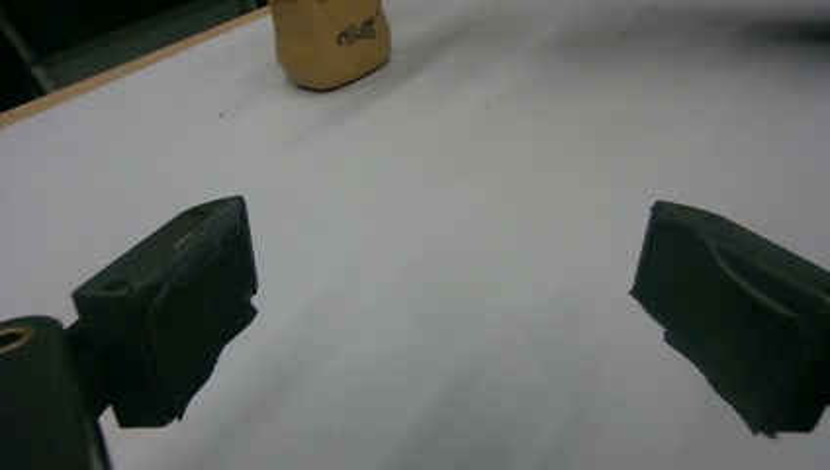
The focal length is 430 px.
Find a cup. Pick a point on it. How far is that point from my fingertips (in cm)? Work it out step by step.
Where the fingertips would meet: at (453, 242), depth ≈ 11.2 cm
Cup: at (331, 46), depth ≈ 27.8 cm
Ahead = object depth − fingertip depth = 27.8 − 11.2 = 16.6 cm
Right of the fingertips ≈ -6.5 cm
Down from the fingertips ≈ -12.6 cm
Straight-line distance = √(ahead² + right² + down²) = √(16.6² + (-6.5)² + (-12.6)²) = 21.8 cm
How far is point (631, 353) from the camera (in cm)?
14.2
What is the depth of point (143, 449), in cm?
13.5
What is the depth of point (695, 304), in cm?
7.6
